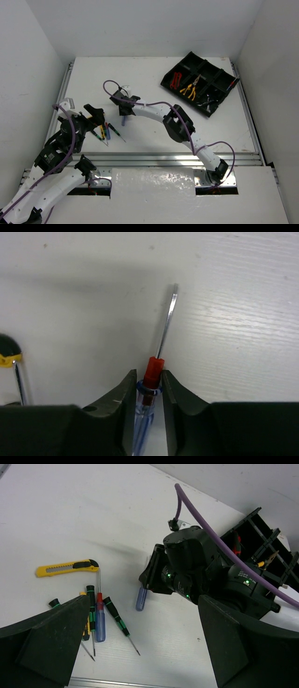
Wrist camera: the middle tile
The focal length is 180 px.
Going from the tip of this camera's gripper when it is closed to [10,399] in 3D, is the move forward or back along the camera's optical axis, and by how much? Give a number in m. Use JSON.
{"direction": "forward", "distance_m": 0.021}

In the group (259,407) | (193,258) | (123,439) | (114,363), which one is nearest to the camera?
(259,407)

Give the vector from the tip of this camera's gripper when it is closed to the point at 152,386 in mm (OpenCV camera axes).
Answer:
(2, 8, -9)

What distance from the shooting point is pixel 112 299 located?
143 mm

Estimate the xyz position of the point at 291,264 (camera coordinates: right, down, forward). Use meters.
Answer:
(0.096, -0.056, 0.125)

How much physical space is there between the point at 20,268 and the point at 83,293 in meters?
0.056

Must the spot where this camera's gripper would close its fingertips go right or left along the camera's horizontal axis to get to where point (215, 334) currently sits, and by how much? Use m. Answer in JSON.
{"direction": "right", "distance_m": 0.050}

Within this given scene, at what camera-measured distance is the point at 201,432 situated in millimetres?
46

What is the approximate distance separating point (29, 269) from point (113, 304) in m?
0.075

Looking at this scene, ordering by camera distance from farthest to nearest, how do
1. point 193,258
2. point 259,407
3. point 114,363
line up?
point 114,363
point 193,258
point 259,407

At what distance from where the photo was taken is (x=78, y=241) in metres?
0.138

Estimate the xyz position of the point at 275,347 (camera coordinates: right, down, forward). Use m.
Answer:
(0.092, 0.002, 0.135)

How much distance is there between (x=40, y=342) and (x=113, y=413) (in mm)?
126

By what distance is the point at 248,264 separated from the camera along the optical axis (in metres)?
0.128

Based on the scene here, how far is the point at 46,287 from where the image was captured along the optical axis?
0.147 meters

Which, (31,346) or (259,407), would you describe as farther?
(31,346)

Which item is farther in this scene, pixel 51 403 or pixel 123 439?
pixel 51 403

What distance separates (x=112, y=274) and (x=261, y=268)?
107 millimetres

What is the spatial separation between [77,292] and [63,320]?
0.026 metres

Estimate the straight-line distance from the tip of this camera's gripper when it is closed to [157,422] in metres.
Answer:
0.044

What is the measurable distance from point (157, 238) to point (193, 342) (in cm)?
8.0

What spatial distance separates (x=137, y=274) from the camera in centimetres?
13.7

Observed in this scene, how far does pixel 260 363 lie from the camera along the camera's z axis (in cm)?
13.9

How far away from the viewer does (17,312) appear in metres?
0.154

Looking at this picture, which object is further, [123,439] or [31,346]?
[31,346]

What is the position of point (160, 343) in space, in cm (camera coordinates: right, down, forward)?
(0.7, -0.1, 14.4)

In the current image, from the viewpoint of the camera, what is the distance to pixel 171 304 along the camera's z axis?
0.454 ft
